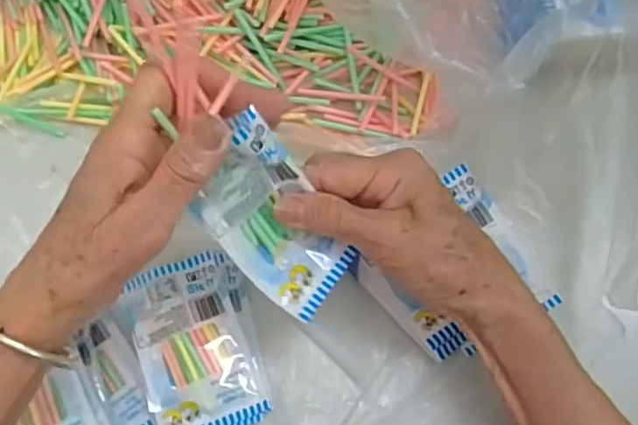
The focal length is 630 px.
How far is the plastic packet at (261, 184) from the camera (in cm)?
30.9
